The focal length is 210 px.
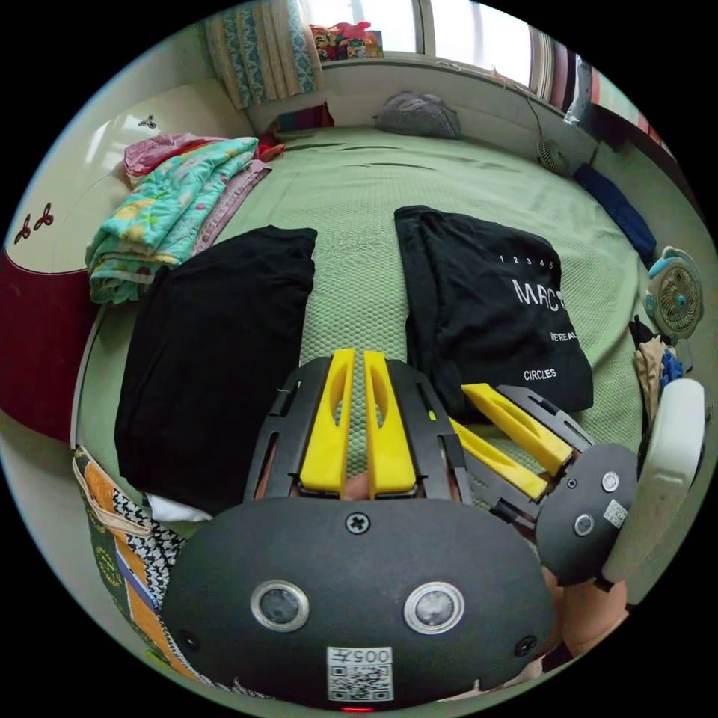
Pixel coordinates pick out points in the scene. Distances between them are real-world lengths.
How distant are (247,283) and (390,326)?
8.42 inches

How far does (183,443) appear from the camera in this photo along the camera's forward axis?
20.3 cm

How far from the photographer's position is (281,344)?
0.777 ft

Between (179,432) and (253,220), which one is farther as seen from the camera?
(253,220)

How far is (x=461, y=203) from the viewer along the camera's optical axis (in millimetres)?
410

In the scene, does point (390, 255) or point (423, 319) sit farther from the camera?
point (390, 255)

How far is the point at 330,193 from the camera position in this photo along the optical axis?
0.46 m

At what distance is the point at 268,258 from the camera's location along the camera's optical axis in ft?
0.89

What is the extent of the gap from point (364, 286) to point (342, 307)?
2.02 inches

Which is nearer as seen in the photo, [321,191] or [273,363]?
[273,363]

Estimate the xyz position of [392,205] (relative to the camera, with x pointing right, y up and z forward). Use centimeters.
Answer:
(7.0, 37.3, 40.8)

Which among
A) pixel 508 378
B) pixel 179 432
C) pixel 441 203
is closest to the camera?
pixel 179 432

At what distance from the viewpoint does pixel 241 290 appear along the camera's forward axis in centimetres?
25.2

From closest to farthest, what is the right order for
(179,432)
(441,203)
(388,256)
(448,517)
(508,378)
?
(448,517), (179,432), (508,378), (388,256), (441,203)

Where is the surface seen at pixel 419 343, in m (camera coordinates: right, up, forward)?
(0.075, 0.027, 0.269)

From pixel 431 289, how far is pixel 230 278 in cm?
29.9

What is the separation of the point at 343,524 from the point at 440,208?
0.58 metres

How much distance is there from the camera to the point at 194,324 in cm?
23.7

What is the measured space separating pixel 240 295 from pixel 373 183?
1.666 ft

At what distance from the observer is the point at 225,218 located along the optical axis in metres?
0.45

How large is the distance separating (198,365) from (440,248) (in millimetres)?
410

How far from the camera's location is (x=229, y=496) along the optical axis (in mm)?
202

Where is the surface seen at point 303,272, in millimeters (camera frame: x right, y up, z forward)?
(-79, 123, 260)
